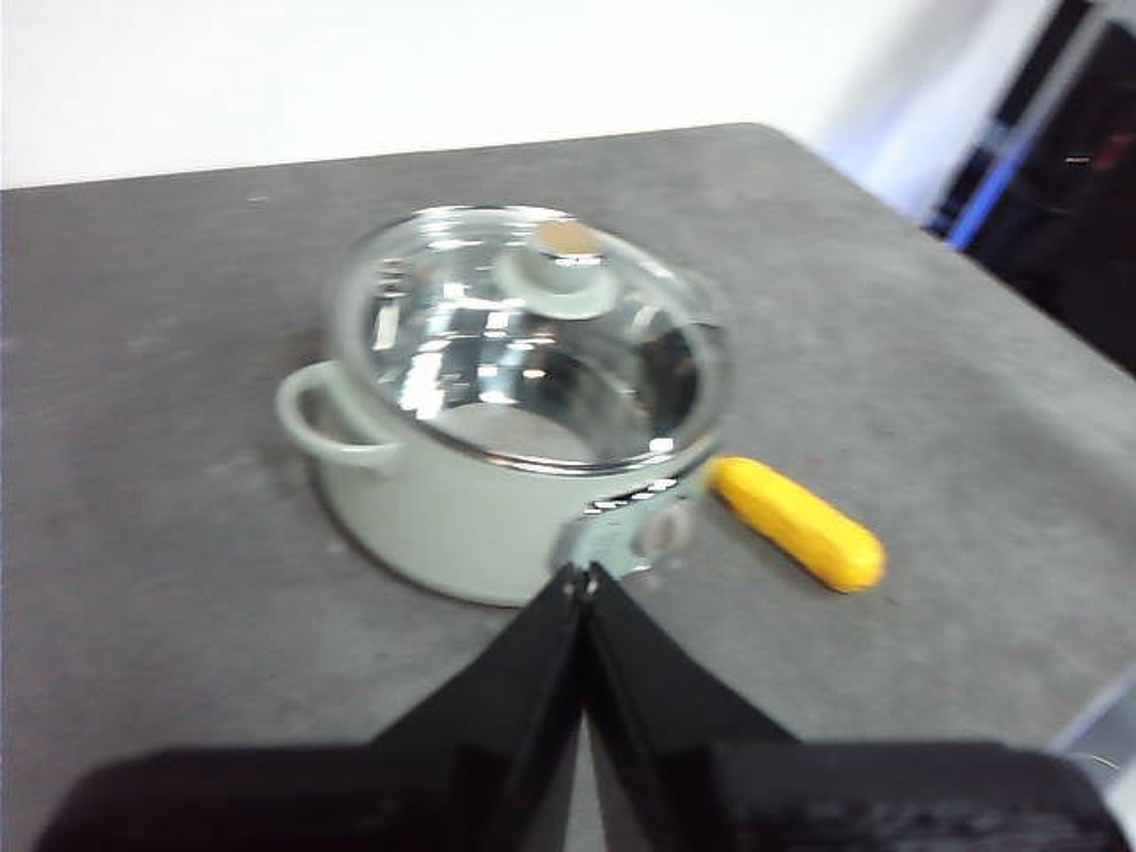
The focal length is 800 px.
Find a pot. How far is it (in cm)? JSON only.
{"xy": [481, 506], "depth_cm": 40.6}
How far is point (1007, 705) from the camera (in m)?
0.524
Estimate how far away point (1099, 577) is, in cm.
63.1
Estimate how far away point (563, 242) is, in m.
0.433
